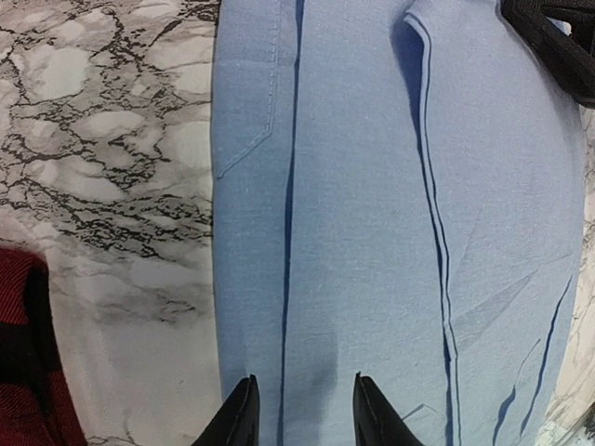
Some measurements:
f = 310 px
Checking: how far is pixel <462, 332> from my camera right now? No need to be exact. Around 146 millimetres.
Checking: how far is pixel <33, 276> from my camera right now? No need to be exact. Around 83 millimetres.
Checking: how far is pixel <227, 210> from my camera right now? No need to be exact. Around 106 millimetres.
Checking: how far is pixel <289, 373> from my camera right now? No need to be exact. Around 117 millimetres.
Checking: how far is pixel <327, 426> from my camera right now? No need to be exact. Around 125 millimetres.
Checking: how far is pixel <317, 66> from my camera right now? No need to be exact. Around 111 millimetres.
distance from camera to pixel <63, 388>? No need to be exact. Around 88 millimetres.
